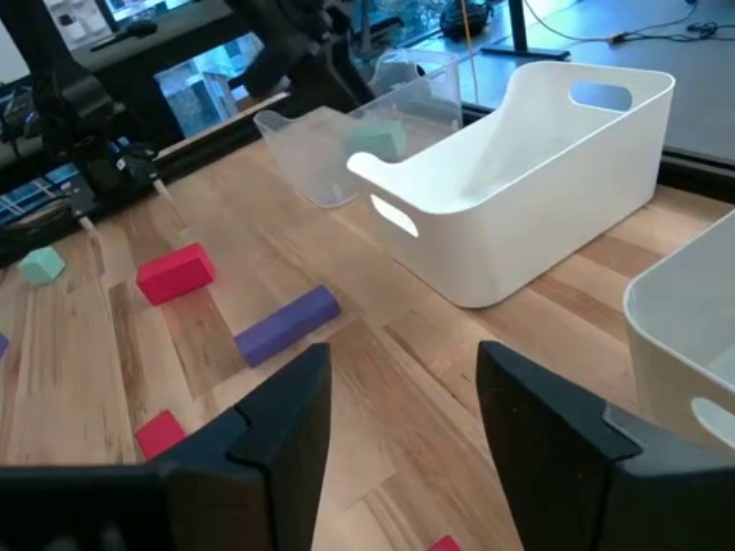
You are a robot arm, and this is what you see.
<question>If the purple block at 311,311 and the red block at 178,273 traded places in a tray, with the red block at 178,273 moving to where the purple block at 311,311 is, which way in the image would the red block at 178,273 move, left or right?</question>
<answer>right</answer>
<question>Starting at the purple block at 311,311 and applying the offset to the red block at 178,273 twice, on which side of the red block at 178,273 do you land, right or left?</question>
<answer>left</answer>
